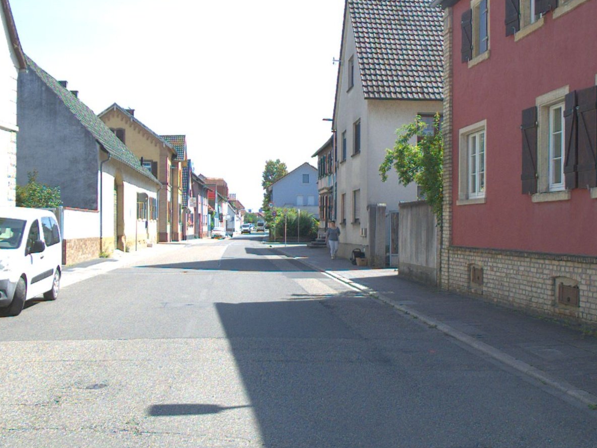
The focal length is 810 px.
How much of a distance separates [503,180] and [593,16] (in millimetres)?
4080

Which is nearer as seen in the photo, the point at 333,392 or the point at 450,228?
the point at 333,392

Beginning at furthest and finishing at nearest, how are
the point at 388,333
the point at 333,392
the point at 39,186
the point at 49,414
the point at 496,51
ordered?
the point at 39,186 → the point at 496,51 → the point at 388,333 → the point at 333,392 → the point at 49,414

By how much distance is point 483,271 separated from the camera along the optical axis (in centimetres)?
1606

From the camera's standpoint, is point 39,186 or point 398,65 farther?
point 39,186

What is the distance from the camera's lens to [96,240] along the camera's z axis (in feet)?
111

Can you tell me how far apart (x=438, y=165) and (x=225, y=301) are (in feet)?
19.0

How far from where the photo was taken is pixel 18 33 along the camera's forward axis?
73.9 feet

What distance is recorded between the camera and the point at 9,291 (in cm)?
1323

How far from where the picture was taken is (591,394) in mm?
7389

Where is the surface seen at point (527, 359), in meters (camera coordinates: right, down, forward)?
(2.64, 1.48, 9.35)

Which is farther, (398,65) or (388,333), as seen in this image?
(398,65)

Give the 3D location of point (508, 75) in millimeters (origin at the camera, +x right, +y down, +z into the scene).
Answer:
(3855, -2592, 14878)

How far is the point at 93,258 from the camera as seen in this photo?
33.2 meters

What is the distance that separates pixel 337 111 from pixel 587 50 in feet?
87.5

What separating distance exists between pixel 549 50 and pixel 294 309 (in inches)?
240

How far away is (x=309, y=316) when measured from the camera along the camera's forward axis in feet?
45.0

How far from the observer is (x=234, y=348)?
994 centimetres

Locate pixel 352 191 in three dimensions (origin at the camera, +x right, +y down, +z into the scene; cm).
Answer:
(224, -131, 3373)

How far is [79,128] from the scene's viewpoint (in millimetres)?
35082

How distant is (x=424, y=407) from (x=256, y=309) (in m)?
8.04

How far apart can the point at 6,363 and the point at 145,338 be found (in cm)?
225

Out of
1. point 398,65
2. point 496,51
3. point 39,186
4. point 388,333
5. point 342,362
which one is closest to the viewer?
point 342,362
